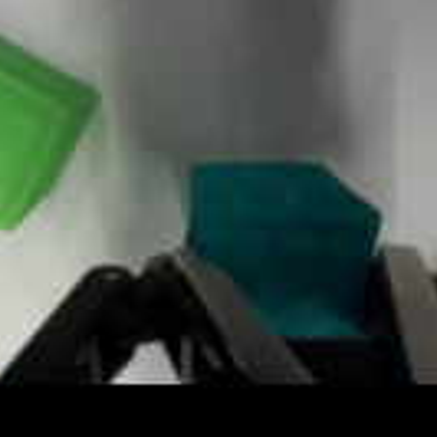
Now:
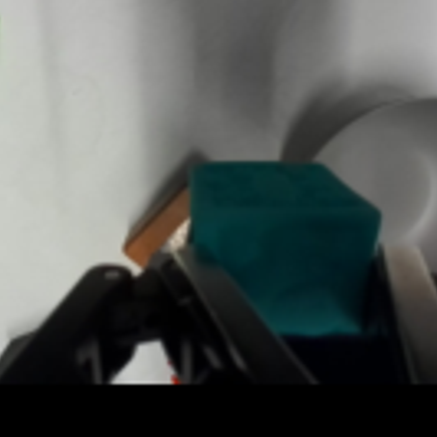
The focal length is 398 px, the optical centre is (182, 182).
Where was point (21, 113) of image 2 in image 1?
[150, 235]
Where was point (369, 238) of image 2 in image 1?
on the gripper
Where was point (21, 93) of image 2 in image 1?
[148, 205]
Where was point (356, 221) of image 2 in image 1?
on the gripper
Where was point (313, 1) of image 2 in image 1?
out of view
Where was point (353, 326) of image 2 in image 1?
on the gripper
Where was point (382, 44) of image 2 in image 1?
out of view
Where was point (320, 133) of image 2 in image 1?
out of view
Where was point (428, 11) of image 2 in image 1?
out of view
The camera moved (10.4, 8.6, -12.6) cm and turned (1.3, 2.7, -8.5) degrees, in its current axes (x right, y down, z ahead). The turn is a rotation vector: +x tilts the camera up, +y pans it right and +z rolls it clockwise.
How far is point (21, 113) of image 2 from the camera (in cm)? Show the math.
Match in image 1: (150, 235)
Lens distortion: small
Without the rotation = (150, 235) rotated by (-1.3, -2.7, 8.5) degrees = (123, 238)
Shift in y = 238 - 113 = 125 px
Pixels from centre = 238 - 182 = 56 px
Depth = (focal length · move down - pixels from centre · move ahead) / shift = (398 · 8.6 - 56 · (-12.6)) / 125 = (3422.8 - (-705.6)) / 125 = 4128.4 / 125 = 33.0 cm
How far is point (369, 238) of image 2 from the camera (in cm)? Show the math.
Match in image 1: it moves with the camera, so can't triangulate
Depth ≈ 11.1 cm
